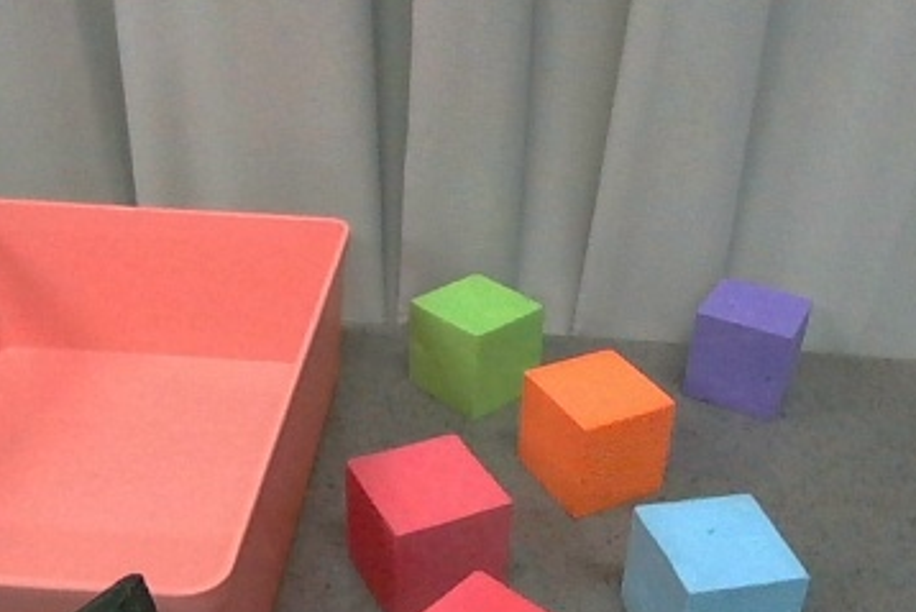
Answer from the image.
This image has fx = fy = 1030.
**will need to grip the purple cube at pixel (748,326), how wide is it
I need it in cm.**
Roughly 6.4 cm

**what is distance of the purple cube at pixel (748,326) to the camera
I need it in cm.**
Roughly 62.9 cm

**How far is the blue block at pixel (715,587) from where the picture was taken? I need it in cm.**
Roughly 43.3 cm

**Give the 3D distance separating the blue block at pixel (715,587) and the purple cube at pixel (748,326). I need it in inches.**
Roughly 9.6 in

